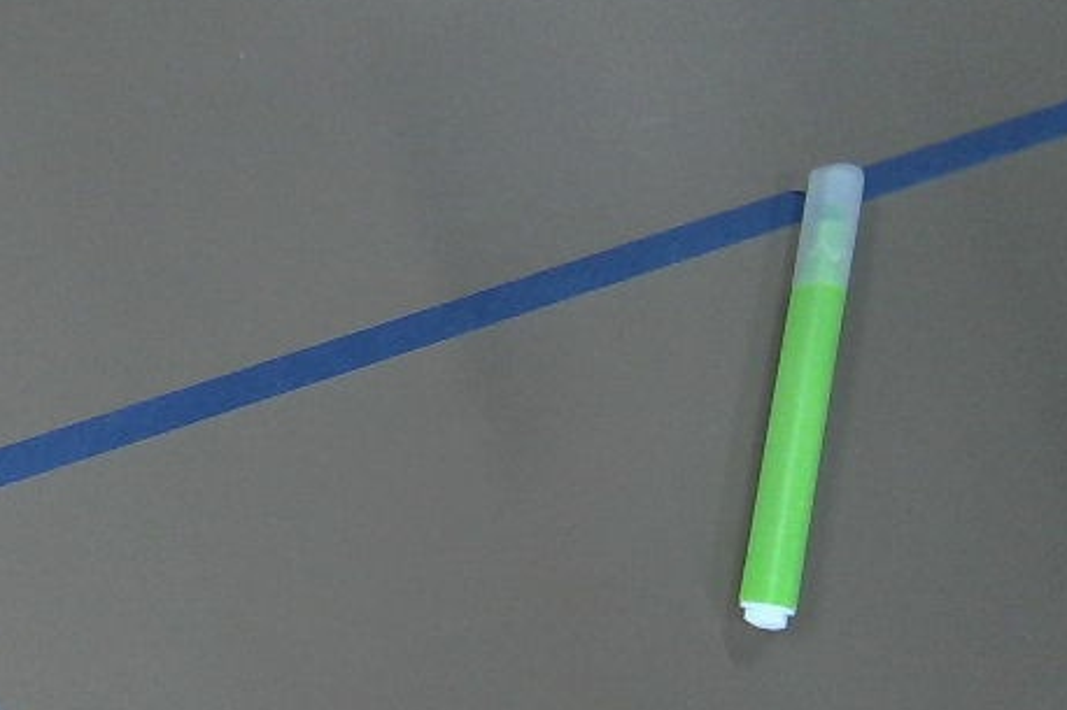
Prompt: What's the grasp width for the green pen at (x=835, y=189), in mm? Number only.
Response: 15

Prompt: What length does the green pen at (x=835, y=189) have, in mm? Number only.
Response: 135

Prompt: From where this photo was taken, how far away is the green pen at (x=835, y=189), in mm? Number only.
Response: 312

